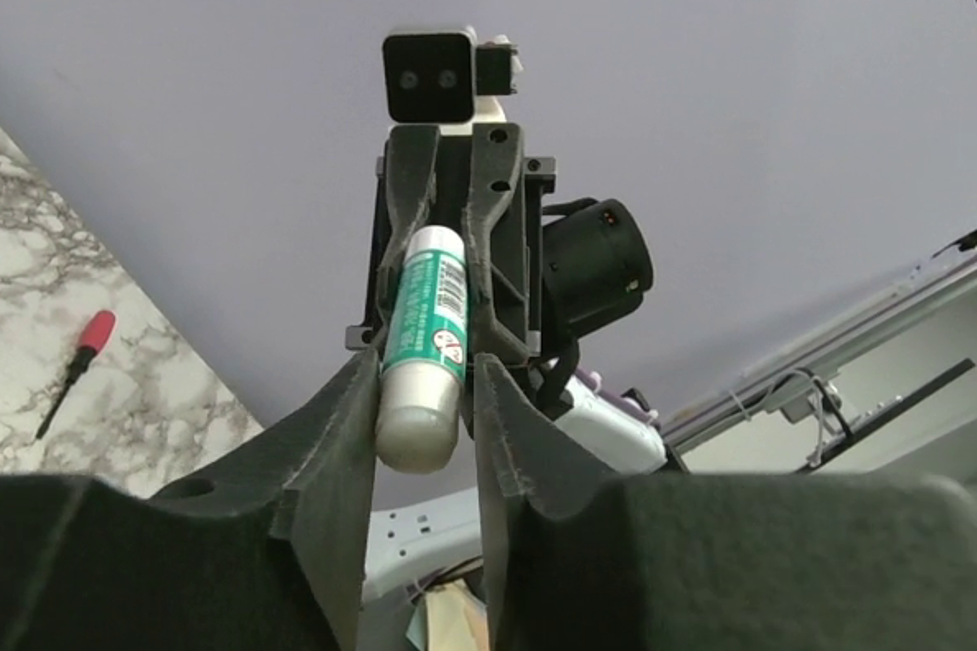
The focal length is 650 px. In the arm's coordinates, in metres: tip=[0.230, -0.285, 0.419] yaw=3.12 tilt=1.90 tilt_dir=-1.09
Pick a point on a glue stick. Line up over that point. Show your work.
Glue stick: pixel (426, 295)
Spot straight below the gripper: (427, 367)
Gap right in the picture: about -0.010 m
Gap up in the picture: about 0.018 m
Picture right, in the arm's axes = (cos(yaw), sin(yaw)) = (cos(3.12), sin(3.12)) = (-1.000, 0.022)
Picture up, in the arm's axes = (-sin(yaw), cos(yaw)) = (-0.022, -1.000)
Move = gap right * picture right + gap up * picture up = -0.010 * (-1.000, 0.022) + 0.018 * (-0.022, -1.000) = (0.010, -0.018) m
Target = tip + move = (0.230, -0.285) + (0.010, -0.018) = (0.240, -0.303) m
Distance to move = sqrt(0.010^2 + (-0.018)^2) = 0.021 m
Lined up already (within 0.02 m)? 0.021 >= 0.02, so no
